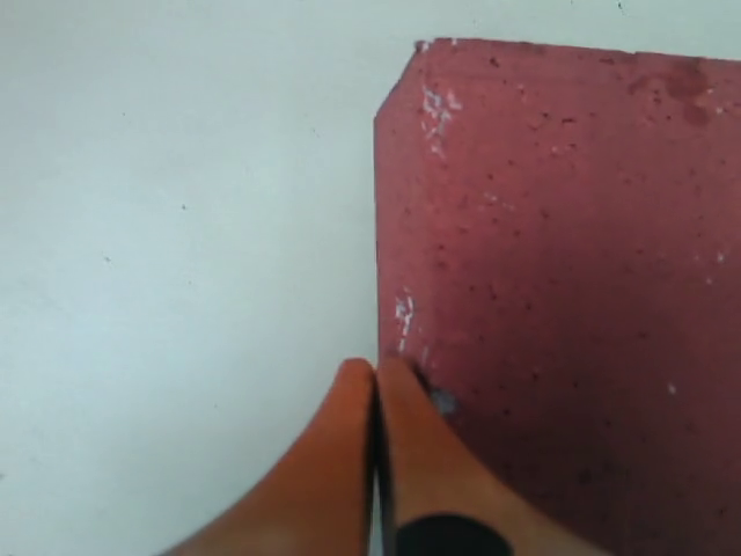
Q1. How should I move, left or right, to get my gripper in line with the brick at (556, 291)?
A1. Right

